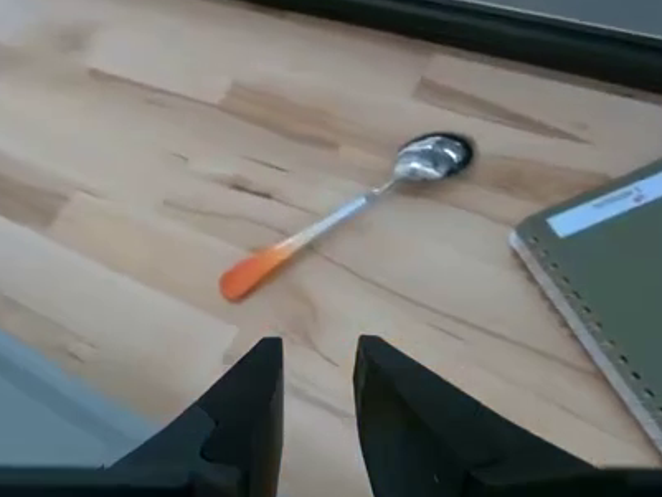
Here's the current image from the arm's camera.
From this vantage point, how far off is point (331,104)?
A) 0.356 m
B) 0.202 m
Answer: A
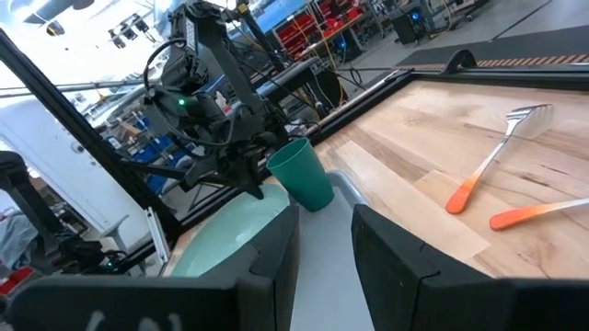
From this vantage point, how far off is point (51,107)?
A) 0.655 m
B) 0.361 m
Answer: A
